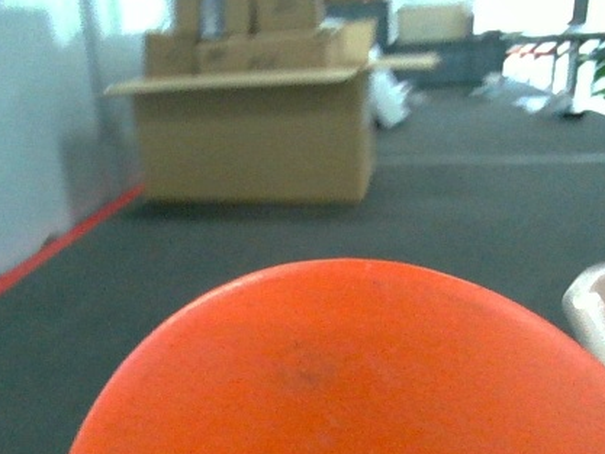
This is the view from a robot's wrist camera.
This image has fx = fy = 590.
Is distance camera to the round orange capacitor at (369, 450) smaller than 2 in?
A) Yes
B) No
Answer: B) No
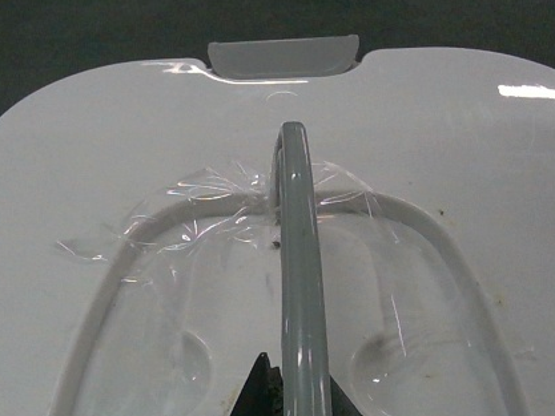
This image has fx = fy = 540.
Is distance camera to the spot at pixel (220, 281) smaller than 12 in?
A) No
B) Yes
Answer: B) Yes
